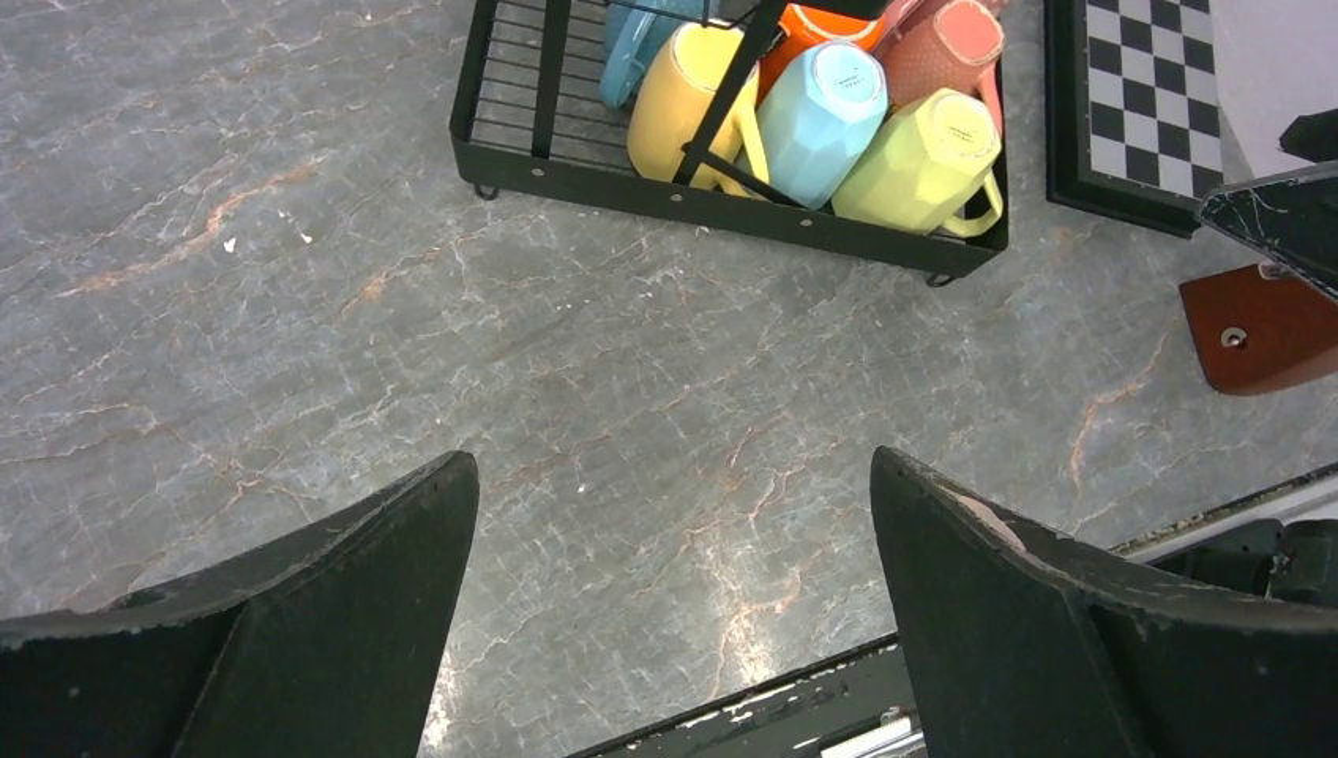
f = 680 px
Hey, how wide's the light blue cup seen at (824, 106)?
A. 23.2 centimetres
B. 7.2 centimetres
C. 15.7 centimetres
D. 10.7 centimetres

B

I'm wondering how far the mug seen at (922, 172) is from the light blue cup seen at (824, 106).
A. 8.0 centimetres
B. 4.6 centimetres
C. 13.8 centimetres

A

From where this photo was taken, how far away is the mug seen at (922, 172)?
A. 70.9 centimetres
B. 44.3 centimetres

B

